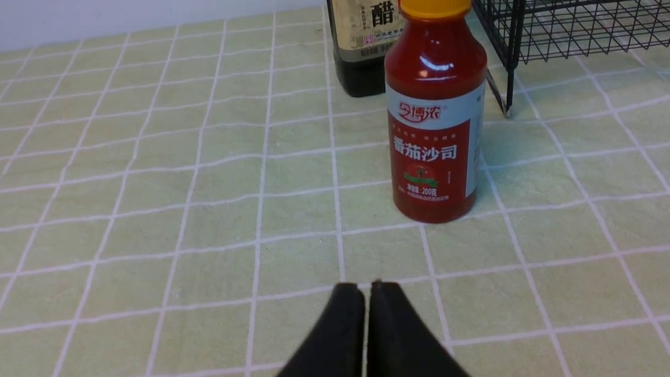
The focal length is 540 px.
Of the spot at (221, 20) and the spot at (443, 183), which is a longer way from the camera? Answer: My answer is the spot at (221, 20).
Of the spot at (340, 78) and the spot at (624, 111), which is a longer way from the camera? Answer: My answer is the spot at (340, 78).
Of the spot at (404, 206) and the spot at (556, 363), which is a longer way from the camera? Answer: My answer is the spot at (404, 206).
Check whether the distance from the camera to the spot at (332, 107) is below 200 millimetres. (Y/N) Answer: N
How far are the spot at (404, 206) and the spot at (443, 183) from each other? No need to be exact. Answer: Best guess: 32 millimetres.
